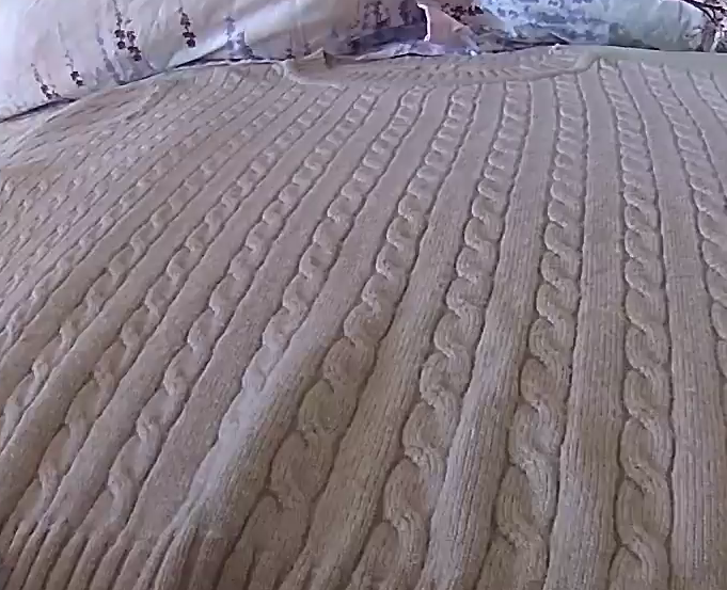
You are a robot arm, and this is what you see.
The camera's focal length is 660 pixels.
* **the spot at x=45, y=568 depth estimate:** 5 in
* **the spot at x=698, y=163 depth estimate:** 10 in
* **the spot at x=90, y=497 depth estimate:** 6 in
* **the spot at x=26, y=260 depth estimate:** 10 in
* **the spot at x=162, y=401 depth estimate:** 7 in
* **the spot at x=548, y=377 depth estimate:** 6 in
